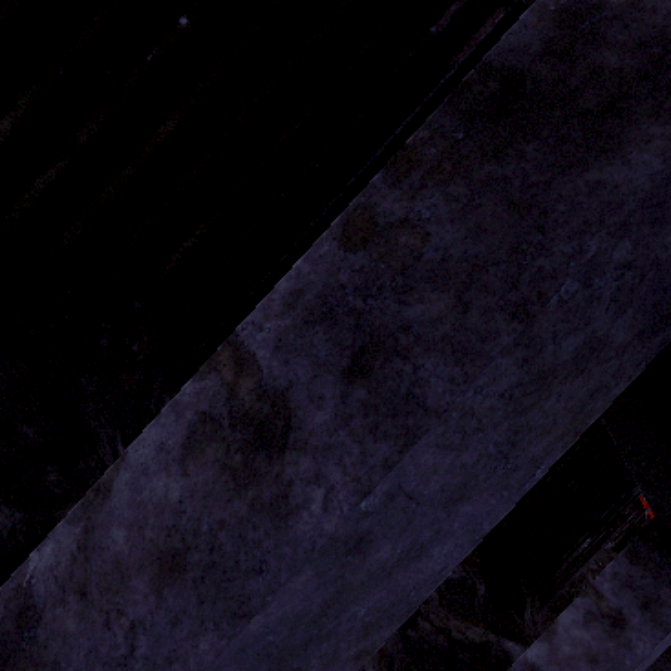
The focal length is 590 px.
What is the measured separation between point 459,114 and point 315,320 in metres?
0.64

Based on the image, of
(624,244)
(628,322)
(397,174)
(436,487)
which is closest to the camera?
(624,244)

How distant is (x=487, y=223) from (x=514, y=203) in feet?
0.23

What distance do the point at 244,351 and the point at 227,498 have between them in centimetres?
37

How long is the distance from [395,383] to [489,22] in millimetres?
6688

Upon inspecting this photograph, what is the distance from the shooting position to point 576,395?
56.8 inches

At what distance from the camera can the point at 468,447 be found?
1.27m

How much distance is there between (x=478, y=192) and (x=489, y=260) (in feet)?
0.62

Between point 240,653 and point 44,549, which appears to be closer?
point 240,653

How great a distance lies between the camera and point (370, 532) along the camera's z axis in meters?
1.23

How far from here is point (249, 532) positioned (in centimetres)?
125

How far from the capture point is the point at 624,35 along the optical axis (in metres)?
1.32

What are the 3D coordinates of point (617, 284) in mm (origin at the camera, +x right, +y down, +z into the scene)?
(580, -109, 1251)

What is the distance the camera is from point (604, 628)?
5159mm

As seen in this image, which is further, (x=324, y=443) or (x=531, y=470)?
(x=531, y=470)

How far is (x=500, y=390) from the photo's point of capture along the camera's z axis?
47.9 inches

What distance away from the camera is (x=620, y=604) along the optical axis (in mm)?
5170

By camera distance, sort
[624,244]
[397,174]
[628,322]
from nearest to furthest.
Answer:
[624,244]
[628,322]
[397,174]

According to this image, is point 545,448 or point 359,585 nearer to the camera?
point 359,585

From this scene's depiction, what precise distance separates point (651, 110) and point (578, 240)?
32 centimetres

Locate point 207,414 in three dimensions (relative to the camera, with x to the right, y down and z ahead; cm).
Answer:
(-32, 20, 146)

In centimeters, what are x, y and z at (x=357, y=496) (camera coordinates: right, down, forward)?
(4, 31, 116)

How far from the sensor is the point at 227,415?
142 cm
